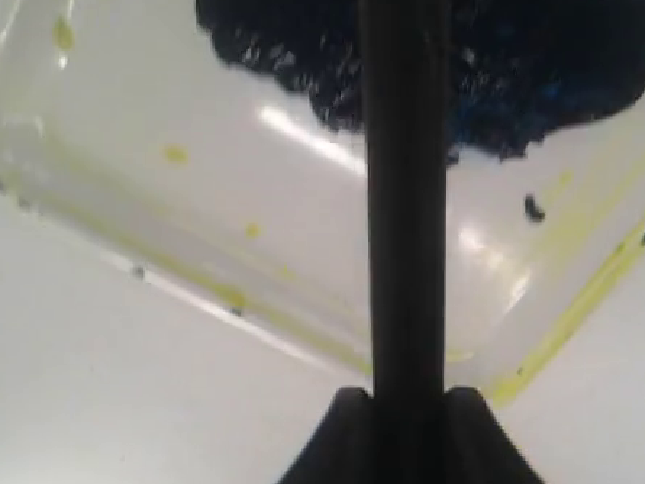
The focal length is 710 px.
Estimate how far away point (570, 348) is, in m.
0.248
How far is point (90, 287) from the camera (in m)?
0.259
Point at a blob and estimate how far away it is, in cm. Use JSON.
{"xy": [547, 36], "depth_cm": 20.2}
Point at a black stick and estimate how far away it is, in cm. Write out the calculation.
Location: (406, 154)
Edges: (370, 282), (444, 282)
Apparent span = 444 − 370 = 74 px
Physical span ≈ 1.1 cm
Distance = focal length × physical span ÷ apparent span = 710 × 1.1 ÷ 74 = 10.6 cm
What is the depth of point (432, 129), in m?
0.097
